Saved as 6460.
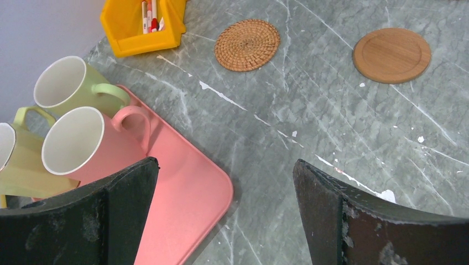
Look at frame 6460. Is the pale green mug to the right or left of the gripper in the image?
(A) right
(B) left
(B)
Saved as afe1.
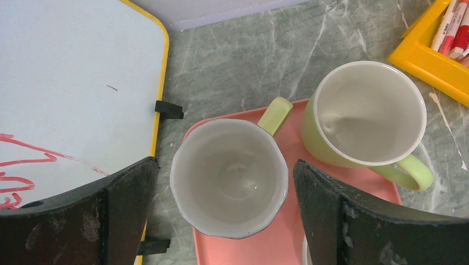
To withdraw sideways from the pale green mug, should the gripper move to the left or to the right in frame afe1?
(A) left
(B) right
(A)
